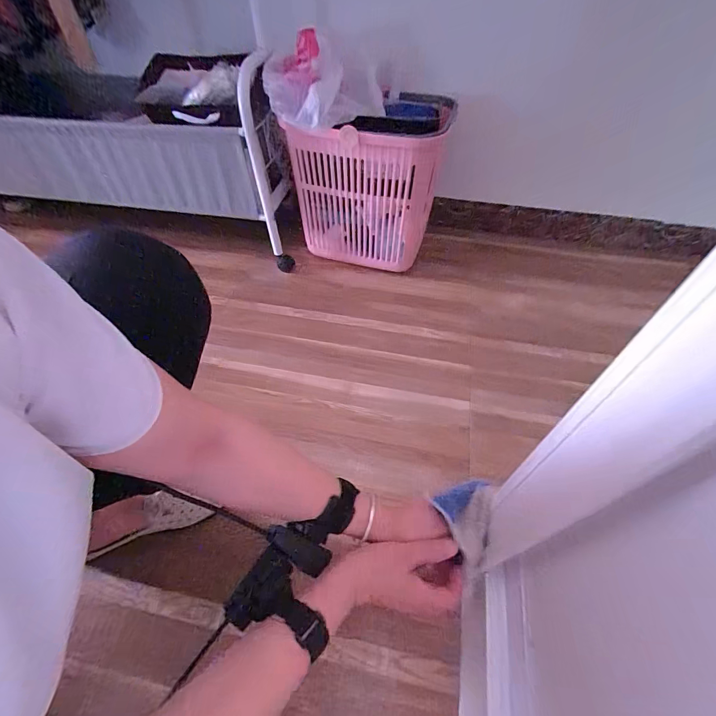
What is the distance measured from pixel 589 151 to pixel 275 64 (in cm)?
84.9

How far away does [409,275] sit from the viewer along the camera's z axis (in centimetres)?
99.9

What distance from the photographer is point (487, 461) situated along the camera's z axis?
2.054ft

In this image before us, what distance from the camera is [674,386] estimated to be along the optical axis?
6.88 inches

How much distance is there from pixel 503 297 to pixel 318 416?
612 mm

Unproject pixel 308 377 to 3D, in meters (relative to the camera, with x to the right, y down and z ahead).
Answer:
(-0.104, 0.041, 0.754)

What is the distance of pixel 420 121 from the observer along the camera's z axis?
2.570 feet

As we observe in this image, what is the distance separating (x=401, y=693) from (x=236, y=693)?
0.270 metres

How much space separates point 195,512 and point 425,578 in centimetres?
35.8

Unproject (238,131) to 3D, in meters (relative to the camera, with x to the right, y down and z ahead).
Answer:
(-0.260, -0.494, 0.778)

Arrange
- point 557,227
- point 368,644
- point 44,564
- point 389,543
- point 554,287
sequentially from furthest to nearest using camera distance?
1. point 557,227
2. point 554,287
3. point 368,644
4. point 389,543
5. point 44,564

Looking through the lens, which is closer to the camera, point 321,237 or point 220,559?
point 220,559

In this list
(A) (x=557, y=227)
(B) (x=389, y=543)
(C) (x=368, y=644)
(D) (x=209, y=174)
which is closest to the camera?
(B) (x=389, y=543)

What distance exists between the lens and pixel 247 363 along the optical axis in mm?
781

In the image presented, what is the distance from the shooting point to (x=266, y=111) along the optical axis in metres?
0.771

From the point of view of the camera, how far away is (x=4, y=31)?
0.809 metres

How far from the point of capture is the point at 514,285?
100.4 centimetres

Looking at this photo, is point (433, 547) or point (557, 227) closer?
point (433, 547)

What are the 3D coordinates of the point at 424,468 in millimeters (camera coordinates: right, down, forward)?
(116, 193, 624)

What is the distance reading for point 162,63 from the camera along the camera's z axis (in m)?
0.890

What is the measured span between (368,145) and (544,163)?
0.595 m

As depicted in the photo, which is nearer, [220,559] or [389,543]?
[389,543]

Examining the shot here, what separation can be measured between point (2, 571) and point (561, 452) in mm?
338
